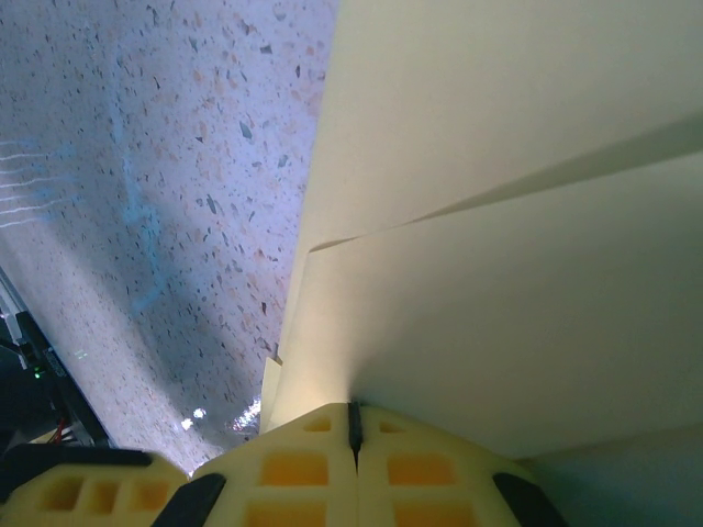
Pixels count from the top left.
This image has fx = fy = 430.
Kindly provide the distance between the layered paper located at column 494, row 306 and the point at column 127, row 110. 12.0 cm
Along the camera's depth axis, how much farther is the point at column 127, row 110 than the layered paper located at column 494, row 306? 6.4 cm
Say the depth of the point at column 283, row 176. 8.6 cm
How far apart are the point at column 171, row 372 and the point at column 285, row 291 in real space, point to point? 10.3 cm
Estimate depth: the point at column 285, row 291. 9.9 cm
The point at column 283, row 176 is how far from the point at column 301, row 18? 2.8 cm
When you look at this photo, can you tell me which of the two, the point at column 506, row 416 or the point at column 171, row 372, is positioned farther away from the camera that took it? the point at column 171, row 372
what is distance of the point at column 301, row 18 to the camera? 7.0 cm
